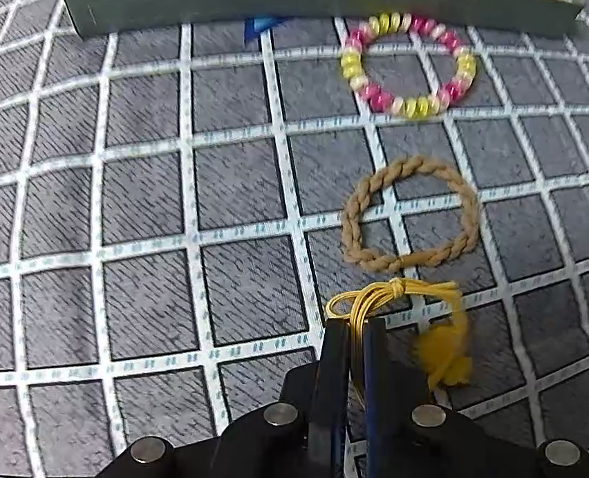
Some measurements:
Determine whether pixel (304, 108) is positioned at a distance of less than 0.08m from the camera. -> No
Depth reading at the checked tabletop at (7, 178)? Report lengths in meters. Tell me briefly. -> The checked tabletop at (7, 178) sits about 0.162m away.
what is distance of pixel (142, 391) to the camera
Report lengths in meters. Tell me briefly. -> Around 0.138m.
